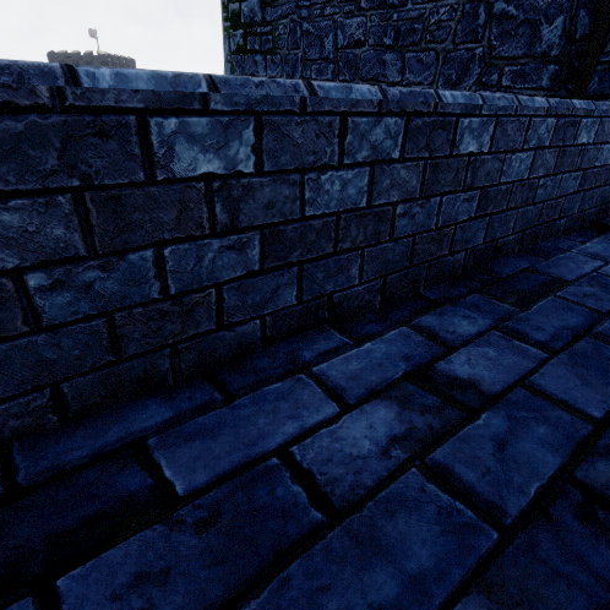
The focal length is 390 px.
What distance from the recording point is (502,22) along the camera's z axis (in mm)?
4364

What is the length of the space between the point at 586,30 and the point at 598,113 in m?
1.69

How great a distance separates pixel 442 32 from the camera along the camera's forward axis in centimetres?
491

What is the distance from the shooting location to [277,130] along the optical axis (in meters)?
1.33

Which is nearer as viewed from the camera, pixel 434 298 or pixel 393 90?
pixel 393 90

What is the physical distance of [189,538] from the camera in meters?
0.97

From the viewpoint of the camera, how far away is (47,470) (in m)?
1.12

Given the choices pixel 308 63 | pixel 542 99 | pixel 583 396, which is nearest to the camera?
pixel 583 396

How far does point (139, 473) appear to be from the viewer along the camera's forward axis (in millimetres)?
1138

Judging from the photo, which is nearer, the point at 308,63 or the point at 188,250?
the point at 188,250

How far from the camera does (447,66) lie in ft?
16.3

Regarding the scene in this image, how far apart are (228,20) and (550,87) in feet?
23.3

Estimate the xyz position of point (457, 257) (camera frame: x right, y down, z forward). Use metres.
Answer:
(0.94, -0.29, 2.41)

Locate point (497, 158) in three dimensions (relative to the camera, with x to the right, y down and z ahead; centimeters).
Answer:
(112, -84, 227)

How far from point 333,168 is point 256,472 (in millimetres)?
1132

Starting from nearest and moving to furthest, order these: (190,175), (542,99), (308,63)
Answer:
(190,175) → (542,99) → (308,63)

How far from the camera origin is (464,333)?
184cm

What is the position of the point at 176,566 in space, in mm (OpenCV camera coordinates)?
(-295, 603, 903)

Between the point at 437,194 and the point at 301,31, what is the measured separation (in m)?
6.38

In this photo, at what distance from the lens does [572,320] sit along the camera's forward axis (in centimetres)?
200

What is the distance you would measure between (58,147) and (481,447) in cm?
146

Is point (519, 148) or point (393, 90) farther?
point (519, 148)

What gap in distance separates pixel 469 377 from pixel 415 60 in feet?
17.2
